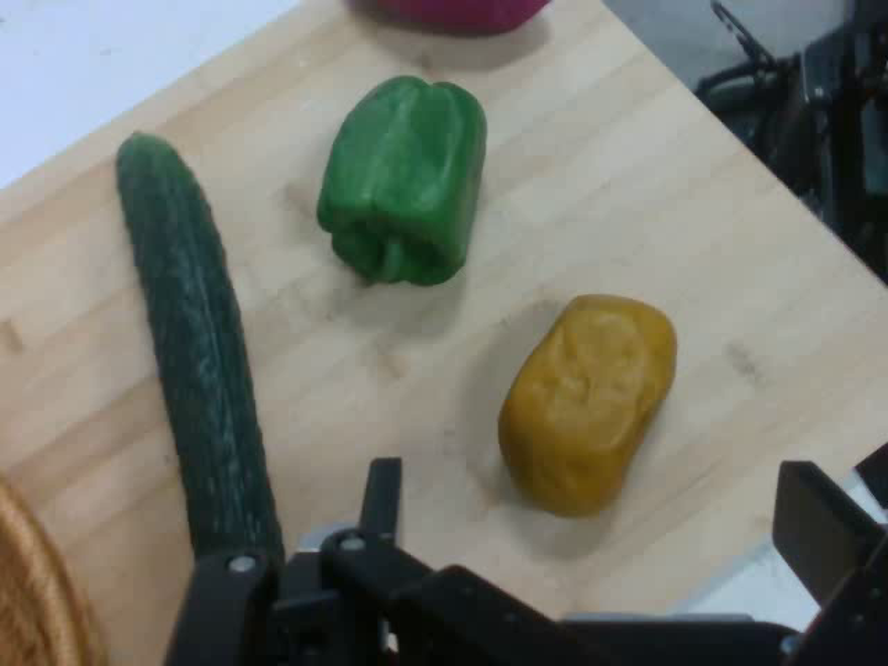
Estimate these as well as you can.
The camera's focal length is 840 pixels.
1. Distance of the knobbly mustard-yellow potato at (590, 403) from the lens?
The knobbly mustard-yellow potato at (590, 403) sits about 32.7cm away.
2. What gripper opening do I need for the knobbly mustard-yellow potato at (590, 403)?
Roughly 5.5cm.
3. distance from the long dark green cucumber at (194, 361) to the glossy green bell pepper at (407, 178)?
Approximately 12.1cm.
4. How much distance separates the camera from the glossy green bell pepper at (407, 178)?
Close to 35.0cm.
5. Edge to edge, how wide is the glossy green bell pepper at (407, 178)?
That'd be about 7.0cm.
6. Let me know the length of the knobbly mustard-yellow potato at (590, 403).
9.3cm.
